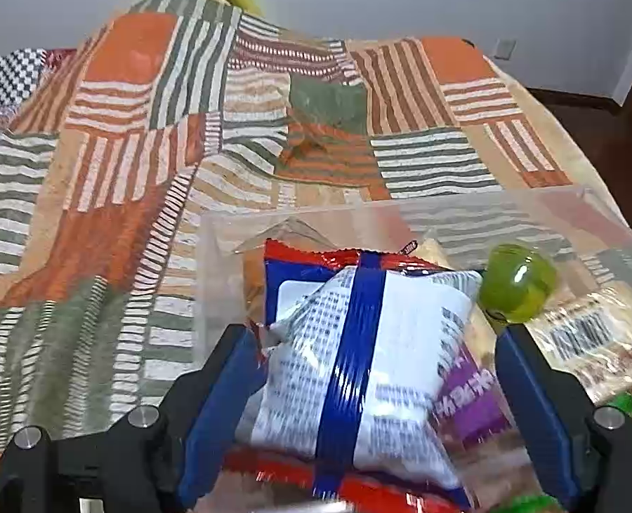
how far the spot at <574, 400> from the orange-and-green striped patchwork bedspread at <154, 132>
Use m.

It's about 0.496 m.

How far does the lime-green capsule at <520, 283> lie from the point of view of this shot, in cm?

It's about 23.0 cm away.

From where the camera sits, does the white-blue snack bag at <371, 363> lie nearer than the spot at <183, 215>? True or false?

True.

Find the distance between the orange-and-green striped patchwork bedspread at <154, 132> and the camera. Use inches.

Around 18.5 in.

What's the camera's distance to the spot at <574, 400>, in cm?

I'd estimate 7.6 cm.

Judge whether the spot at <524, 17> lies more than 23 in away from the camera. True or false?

True.

